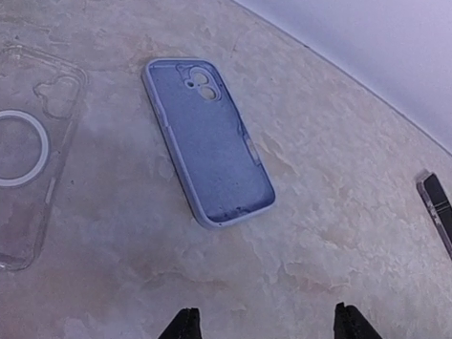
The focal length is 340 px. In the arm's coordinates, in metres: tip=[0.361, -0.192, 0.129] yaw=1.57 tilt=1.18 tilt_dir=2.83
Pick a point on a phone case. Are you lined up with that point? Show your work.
Phone case: pixel (226, 182)
Going straight down, the gripper lands at: (147, 337)
Gap right in the picture ≈ 0.047 m
Gap up in the picture ≈ 0.123 m
Picture right, in the arm's axes = (cos(yaw), sin(yaw)) = (cos(1.57), sin(1.57)) = (0.001, 1.000)
Picture up, in the arm's axes = (-sin(yaw), cos(yaw)) = (-1.000, 0.001)
Move = gap right · picture right + gap up · picture up = 0.047 · (0.001, 1.000) + 0.123 · (-1.000, 0.001) = (-0.123, 0.047) m
New position = tip + move = (0.361, -0.192) + (-0.123, 0.047) = (0.238, -0.145) m
Length of the move = √((-0.123)² + 0.047²) = 0.132 m
Lined up (within 0.02 m)? 0.132 ≥ 0.02, so no
